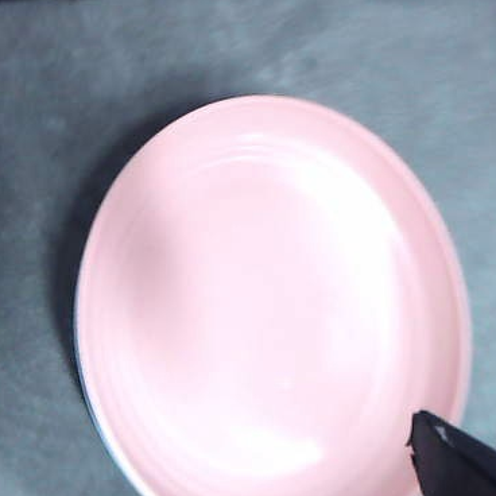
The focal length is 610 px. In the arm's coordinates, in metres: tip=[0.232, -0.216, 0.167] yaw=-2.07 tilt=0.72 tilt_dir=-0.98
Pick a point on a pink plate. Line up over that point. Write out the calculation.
Pink plate: pixel (274, 325)
Where the gripper would land: (67, 445)
Error right in the image ≈ 0.092 m
Error up in the image ≈ 0.055 m
Image right, in the arm's axes = (cos(yaw), sin(yaw)) = (cos(-2.07), sin(-2.07)) = (-0.479, -0.878)
Image up, in the arm's axes = (-sin(yaw), cos(yaw)) = (0.878, -0.479)
Move = error right * image right + error up * image up = 0.092 * (-0.479, -0.878) + 0.055 * (0.878, -0.479) = (0.004, -0.107) m
New position = tip + move = (0.232, -0.216) + (0.004, -0.107) = (0.236, -0.323) m
Length of the move = sqrt(0.004^2 + (-0.107)^2) = 0.107 m
Lined up before the move (within 0.02 m)? 0.107 >= 0.02, so no
